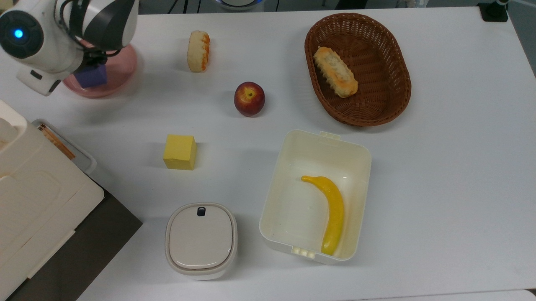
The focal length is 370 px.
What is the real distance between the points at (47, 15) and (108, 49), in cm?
10.1
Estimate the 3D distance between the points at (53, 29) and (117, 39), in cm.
9.4
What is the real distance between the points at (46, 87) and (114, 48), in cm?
17.3
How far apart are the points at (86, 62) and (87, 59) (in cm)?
0.9
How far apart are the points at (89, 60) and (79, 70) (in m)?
0.046
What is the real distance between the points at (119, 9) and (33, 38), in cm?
13.6
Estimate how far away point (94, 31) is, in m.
0.620
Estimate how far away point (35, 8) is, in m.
0.572
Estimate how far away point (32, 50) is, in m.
0.574
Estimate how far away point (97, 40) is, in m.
0.633
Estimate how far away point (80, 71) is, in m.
0.787
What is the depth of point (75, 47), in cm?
69.5
